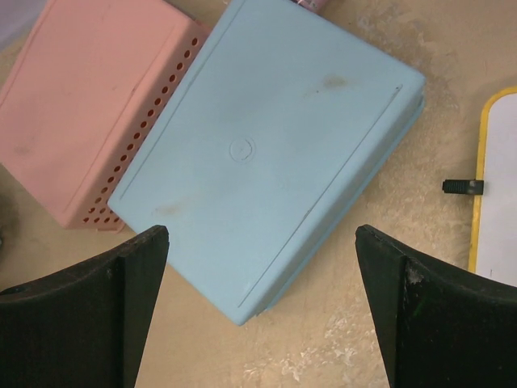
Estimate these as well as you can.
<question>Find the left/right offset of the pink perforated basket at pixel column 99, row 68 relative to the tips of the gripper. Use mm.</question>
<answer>Left by 177 millimetres.</answer>
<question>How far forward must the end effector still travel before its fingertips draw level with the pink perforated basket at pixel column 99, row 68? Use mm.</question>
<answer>242 millimetres.</answer>
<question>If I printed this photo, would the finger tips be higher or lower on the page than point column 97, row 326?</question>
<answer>Higher.</answer>
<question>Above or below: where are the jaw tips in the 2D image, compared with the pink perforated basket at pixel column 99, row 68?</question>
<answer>Below.</answer>
